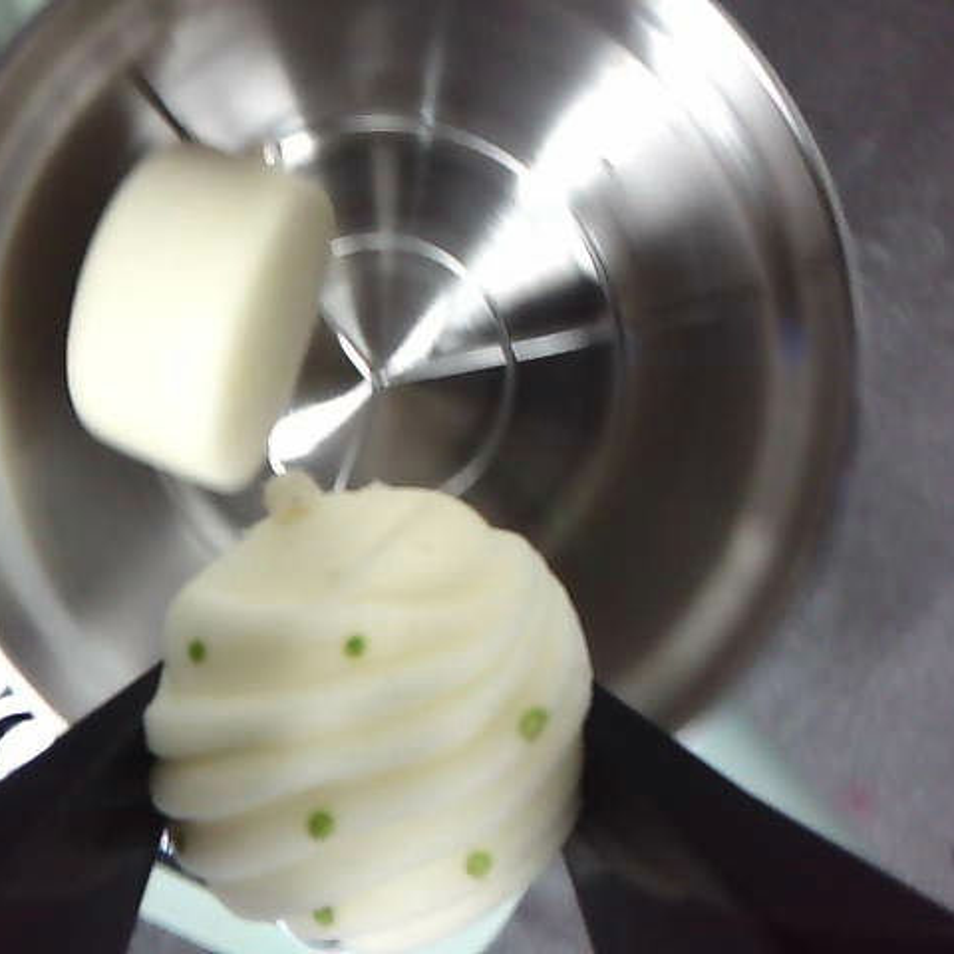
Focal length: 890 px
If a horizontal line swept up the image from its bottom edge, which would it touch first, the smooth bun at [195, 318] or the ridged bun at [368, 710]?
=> the ridged bun
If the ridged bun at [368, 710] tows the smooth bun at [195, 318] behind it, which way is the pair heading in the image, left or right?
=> right
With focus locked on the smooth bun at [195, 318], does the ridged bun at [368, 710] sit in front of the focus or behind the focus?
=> in front of the focus
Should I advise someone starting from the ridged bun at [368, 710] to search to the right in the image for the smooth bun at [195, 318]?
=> no
